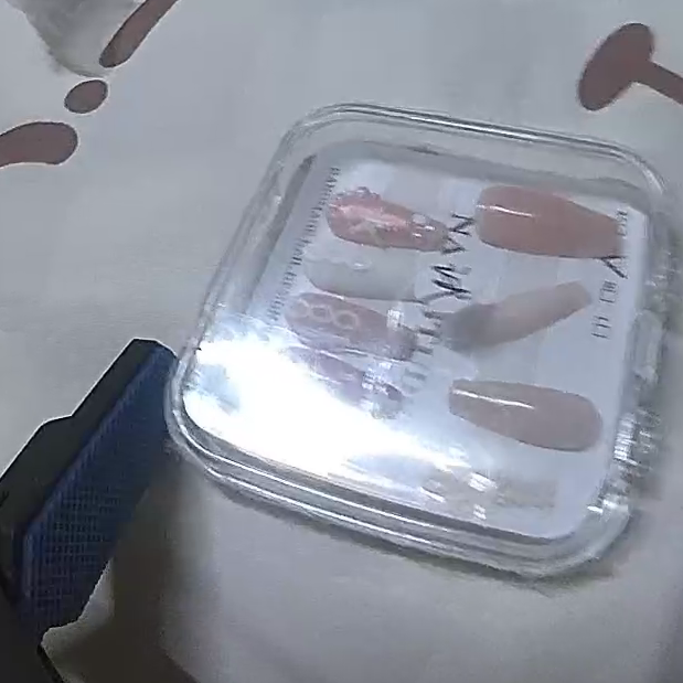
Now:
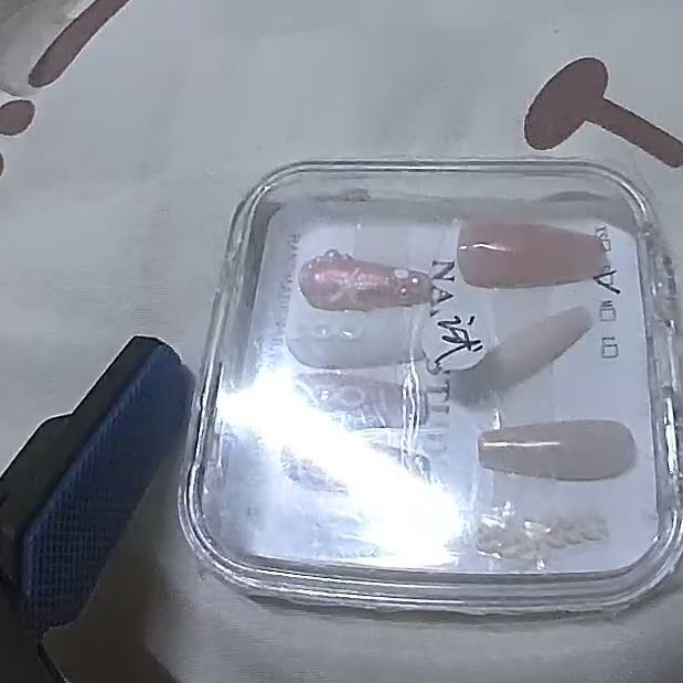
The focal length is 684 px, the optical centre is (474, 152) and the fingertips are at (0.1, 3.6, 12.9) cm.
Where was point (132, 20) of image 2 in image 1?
[199, 2]
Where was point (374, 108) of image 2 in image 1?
[432, 73]
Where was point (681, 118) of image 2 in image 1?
out of view
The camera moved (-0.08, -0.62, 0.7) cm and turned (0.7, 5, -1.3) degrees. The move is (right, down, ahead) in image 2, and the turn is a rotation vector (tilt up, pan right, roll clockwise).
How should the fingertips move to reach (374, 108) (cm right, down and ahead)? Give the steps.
Match in image 1: (432, 73)
Lens distortion: small
Corrected for the turn = (432, 73) rotated by (-0.7, -5, 1.3) degrees = (373, 79)
Disparity in y = 79 − 108 = -29 px
Pixels from centre = 79 − 152 = -73 px
Depth = (focal length × move down − pixels from centre × move ahead) ÷ disparity = (684 × (-0.62) − (-73) × 0.7) ÷ (-29) = (-424.08 − (-51.1)) ÷ (-29) = -372.98 ÷ (-29) = 12.9 cm
Right of the camera = (x − centre x) × depth ÷ focal length = (374 − 474) × 12.9 ÷ 684 = -1.9 cm
Down from the camera = (y − centre y) × depth ÷ focal length = (108 − 152) × 12.9 ÷ 684 = -0.8 cm
From the fingertips = (right, down, depth) − fingertips = (-1.9, -0.8, 12.9) − (0.1, 3.6, 12.9) = (-2.0, -4.4, 0.0) cm
Between the fingers? no
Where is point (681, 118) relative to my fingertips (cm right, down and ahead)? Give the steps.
Match in image 1: out of view, so can't triangulate
Depth by eye ≈ 13.4 cm
Right of the camera = (x − centre x) × depth ÷ focal length = (681 − 474) × 13.4 ÷ 684 = 4.1 cm
Down from the camera = (y − centre y) × depth ÷ focal length = (118 − 152) × 13.4 ÷ 684 = -0.7 cm
From the fingertips = (right, down, depth) − fingertips = (4.1, -0.7, 13.4) − (0.1, 3.6, 12.9) = (4.0, -4.3, 0.5) cm
Between the fingers? no
